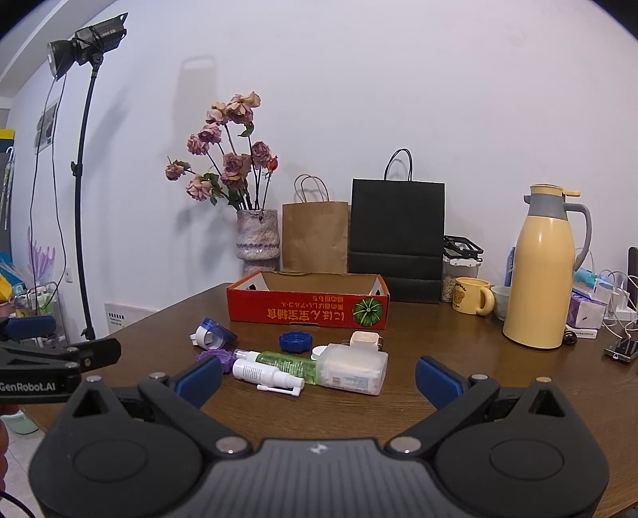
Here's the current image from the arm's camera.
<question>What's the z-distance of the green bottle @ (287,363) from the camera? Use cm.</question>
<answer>38.0</answer>
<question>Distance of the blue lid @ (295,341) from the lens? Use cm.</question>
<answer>46.1</answer>
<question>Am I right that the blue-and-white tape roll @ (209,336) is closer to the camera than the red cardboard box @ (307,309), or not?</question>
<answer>yes</answer>
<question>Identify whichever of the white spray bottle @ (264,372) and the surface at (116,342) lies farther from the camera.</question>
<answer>white spray bottle @ (264,372)</answer>
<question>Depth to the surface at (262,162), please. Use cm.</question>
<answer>71.5</answer>
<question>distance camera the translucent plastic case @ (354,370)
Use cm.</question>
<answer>35.0</answer>
